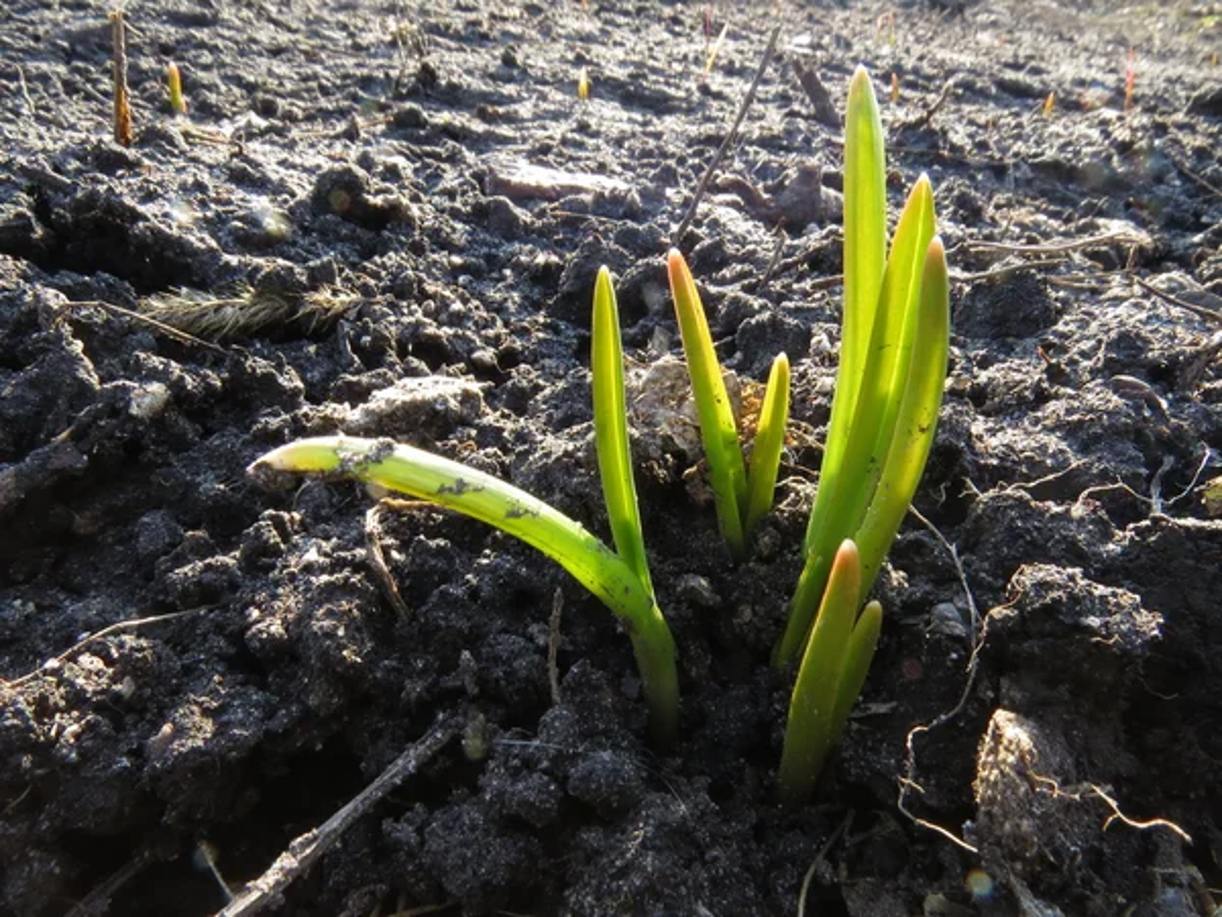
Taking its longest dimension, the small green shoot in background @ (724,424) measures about 4.2 centimetres.
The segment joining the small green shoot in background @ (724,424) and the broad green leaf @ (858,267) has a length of 2.8 centimetres.
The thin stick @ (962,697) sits 13.9 centimetres from the camera.
